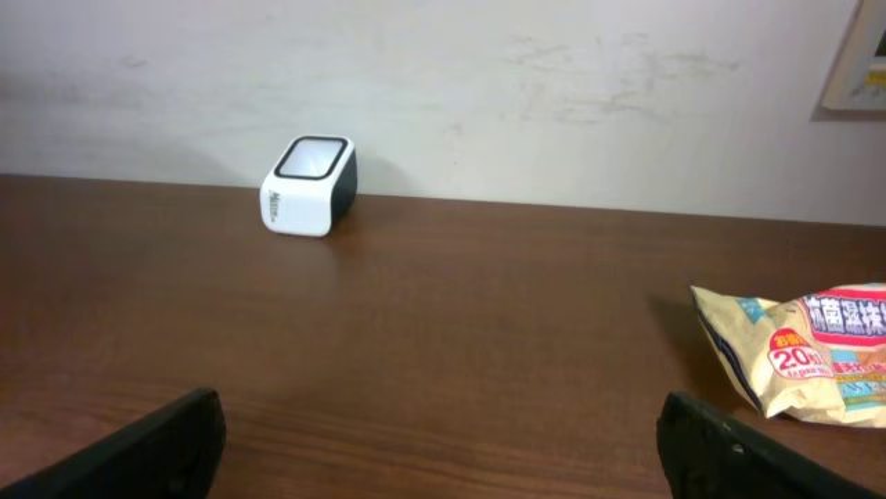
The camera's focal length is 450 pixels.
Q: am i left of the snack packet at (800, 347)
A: Yes
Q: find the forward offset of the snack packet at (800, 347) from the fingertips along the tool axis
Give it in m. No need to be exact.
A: 0.17
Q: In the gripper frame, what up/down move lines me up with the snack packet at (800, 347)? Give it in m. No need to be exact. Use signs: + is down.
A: 0.11
